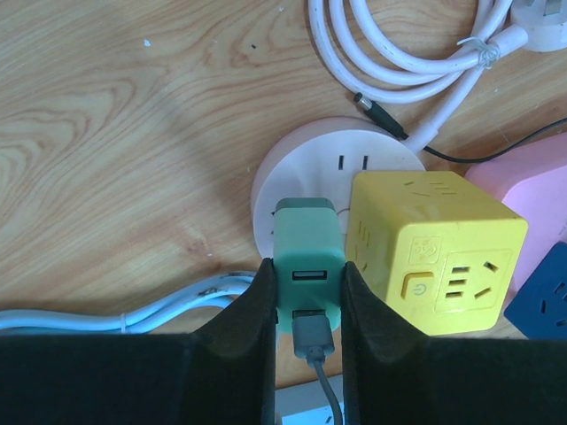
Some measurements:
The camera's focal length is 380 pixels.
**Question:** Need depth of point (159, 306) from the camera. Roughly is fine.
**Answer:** 23 centimetres

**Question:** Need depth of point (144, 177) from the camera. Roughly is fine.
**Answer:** 21 centimetres

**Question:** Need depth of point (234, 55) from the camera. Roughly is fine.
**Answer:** 19 centimetres

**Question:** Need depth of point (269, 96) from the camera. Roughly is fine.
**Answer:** 20 centimetres

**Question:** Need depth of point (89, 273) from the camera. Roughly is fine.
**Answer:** 24 centimetres

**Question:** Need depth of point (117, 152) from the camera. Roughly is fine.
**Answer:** 21 centimetres

